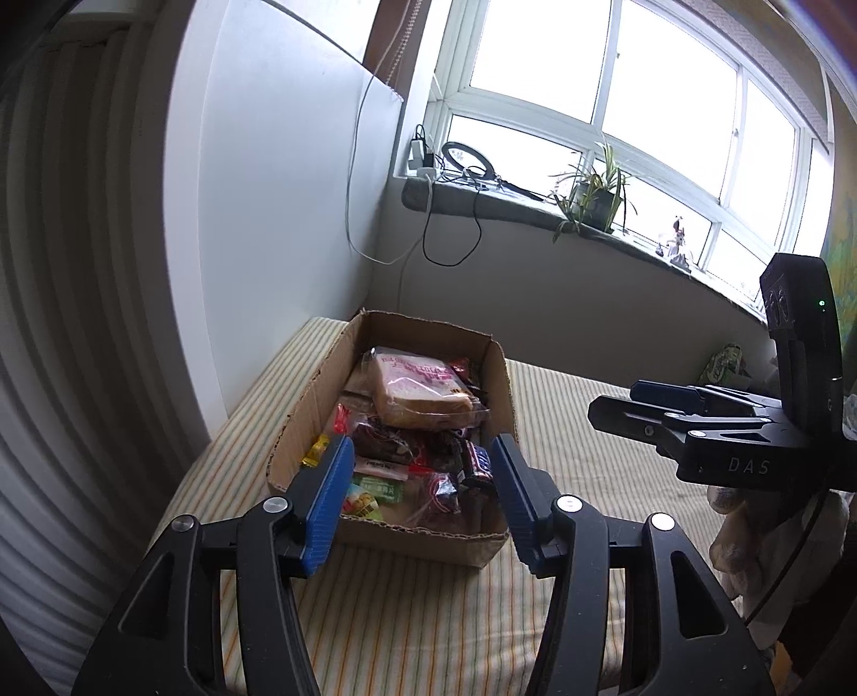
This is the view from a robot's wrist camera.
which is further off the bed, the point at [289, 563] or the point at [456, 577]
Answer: The point at [289, 563] is higher.
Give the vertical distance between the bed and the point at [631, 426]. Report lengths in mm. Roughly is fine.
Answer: It's 157 mm up.
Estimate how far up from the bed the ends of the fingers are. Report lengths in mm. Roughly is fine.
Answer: The tips are 140 mm up.
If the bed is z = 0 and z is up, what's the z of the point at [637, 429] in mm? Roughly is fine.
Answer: It's 158 mm up.
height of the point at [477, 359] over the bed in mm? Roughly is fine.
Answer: It's 33 mm up.
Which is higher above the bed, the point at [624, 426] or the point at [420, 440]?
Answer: The point at [624, 426] is higher.
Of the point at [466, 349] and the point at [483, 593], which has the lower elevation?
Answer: The point at [483, 593] is lower.
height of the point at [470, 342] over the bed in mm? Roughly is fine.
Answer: It's 52 mm up.
